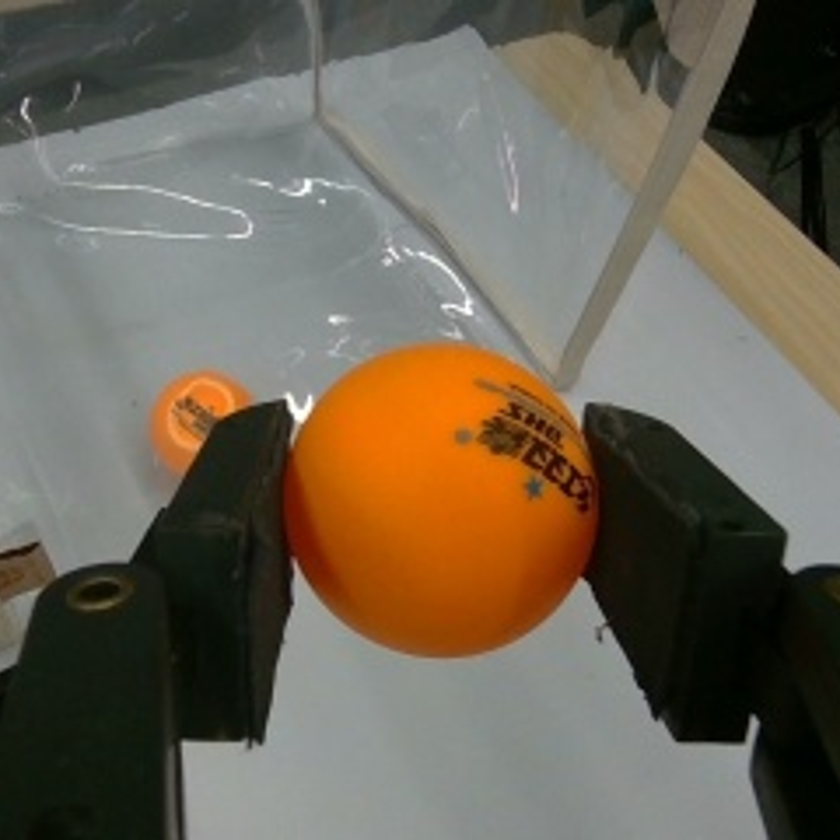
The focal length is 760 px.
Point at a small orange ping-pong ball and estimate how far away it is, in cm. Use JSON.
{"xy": [201, 393], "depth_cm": 27.2}
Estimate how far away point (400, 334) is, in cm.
34.1
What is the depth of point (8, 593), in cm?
23.6
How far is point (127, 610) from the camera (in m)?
0.065
